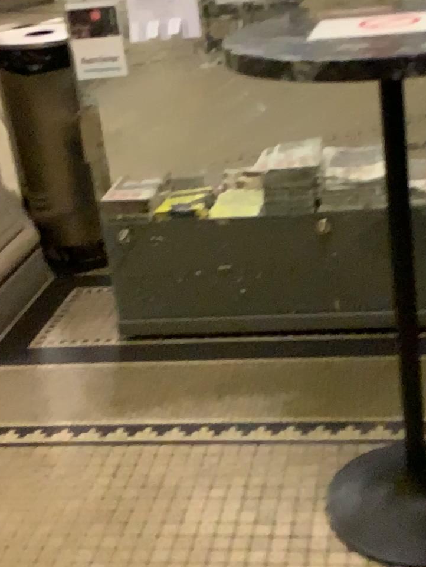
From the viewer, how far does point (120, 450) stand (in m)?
2.57

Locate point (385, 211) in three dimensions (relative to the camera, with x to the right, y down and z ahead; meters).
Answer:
(0.42, -0.18, 2.26)

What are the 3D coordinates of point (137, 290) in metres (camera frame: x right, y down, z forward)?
(-0.25, 0.02, 3.09)

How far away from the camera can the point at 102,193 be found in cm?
298

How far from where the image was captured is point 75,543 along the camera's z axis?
2240 mm

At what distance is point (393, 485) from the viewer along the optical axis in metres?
2.24

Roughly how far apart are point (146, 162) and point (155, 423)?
799 mm

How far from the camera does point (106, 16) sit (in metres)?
2.71

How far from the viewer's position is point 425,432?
95.7 inches

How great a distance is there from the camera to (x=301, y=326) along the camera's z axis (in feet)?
9.90

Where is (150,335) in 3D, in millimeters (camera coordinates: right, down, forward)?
(-203, 167, 3116)

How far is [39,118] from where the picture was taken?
11.7 feet

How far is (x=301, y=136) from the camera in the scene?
2796mm
